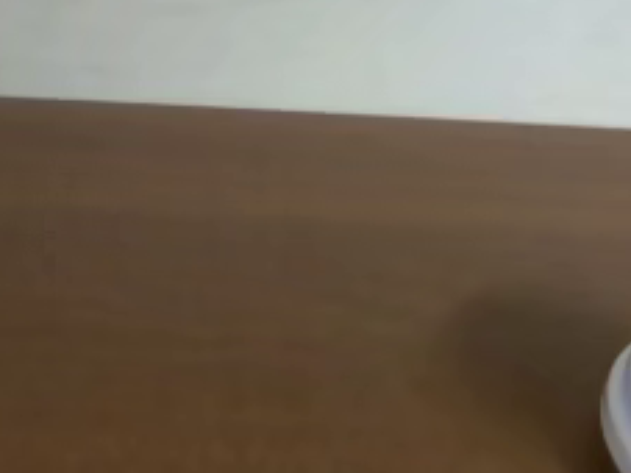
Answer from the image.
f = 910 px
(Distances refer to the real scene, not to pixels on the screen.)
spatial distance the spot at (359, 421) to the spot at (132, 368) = 9.6 cm
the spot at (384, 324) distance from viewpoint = 43.4 cm
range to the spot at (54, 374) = 36.6 cm
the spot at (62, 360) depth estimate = 37.4 cm
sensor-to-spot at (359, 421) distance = 37.2 cm
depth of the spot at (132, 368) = 37.8 cm
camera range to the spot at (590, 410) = 40.3 cm
